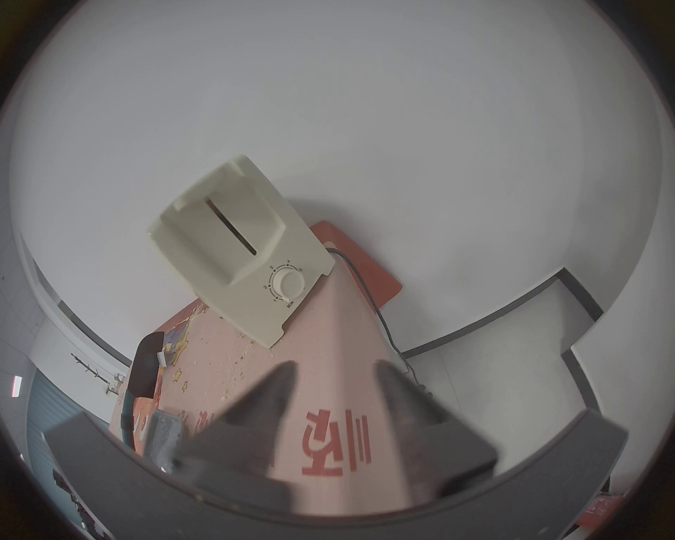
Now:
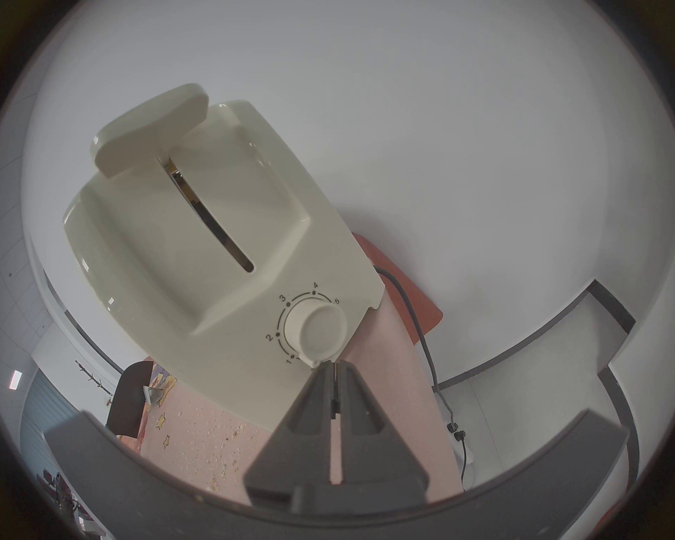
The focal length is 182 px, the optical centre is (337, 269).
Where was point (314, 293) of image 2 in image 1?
[288, 265]
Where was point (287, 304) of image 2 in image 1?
[274, 270]
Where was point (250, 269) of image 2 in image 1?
[255, 253]
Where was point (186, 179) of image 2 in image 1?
[218, 208]
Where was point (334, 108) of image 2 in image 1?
[309, 123]
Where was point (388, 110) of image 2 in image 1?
[353, 124]
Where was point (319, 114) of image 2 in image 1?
[297, 128]
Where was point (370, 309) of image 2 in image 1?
[323, 275]
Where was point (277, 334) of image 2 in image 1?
[269, 285]
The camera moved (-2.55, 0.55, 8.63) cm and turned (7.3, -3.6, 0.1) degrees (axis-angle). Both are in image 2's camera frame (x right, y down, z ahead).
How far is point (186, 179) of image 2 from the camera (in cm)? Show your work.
In image 1: (218, 208)
Lens distortion: too large to triangulate
Depth ≈ 6.2 cm
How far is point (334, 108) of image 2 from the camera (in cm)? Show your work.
In image 1: (309, 123)
Lens distortion: too large to triangulate
Depth ≈ 18.6 cm
